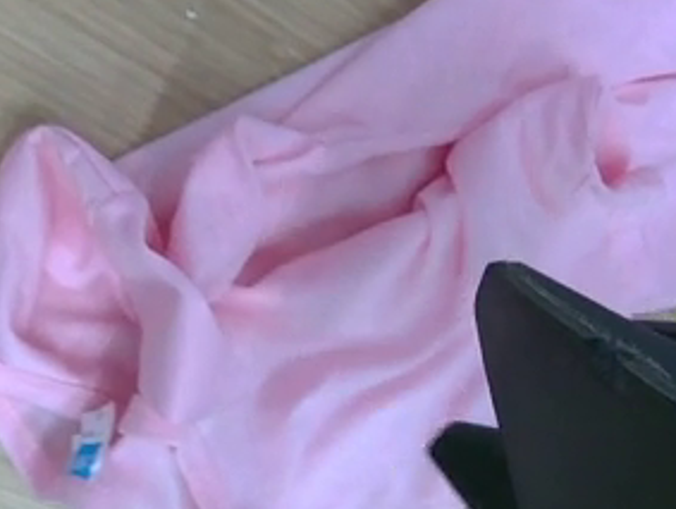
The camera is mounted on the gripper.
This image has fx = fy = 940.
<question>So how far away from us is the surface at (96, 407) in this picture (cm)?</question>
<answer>35.3 cm</answer>
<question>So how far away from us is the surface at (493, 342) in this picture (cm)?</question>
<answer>14.9 cm</answer>
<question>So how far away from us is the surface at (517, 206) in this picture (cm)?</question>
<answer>40.9 cm</answer>
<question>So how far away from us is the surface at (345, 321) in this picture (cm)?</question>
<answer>40.0 cm</answer>
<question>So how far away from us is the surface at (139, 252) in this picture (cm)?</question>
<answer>31.3 cm</answer>
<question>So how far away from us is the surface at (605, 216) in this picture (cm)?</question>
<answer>45.0 cm</answer>
